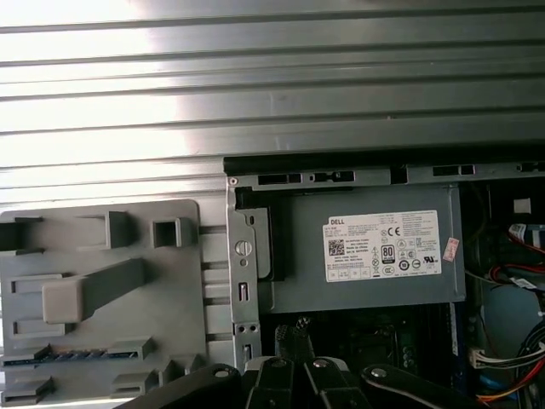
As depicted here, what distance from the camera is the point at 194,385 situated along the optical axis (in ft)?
0.327

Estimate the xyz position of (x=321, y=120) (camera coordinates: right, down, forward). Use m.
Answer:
(0.057, -0.100, 0.383)

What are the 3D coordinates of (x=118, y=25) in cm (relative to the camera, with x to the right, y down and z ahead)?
(-17.4, -21.0, 38.1)

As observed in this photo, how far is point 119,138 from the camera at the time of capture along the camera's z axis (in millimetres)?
378

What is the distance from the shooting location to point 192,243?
369 mm

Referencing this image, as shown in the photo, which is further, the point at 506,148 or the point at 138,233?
the point at 138,233

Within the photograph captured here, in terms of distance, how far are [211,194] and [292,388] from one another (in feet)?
0.971

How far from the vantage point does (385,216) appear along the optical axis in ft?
0.731

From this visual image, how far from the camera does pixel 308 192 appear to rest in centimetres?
21.9

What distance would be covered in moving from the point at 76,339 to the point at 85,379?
45 millimetres

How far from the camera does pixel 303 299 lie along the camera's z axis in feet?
0.723

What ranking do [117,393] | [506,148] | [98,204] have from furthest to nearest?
[98,204] > [117,393] > [506,148]

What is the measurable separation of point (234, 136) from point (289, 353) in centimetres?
28.1

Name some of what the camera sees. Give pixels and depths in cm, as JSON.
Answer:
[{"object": "power supply", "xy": [366, 247], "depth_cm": 22.2}, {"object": "grey holder plate", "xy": [103, 256], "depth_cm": 36.5}]

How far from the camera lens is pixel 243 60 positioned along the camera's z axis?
38.3cm

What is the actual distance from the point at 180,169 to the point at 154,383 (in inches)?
9.16

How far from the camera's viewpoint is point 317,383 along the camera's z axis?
0.105 metres
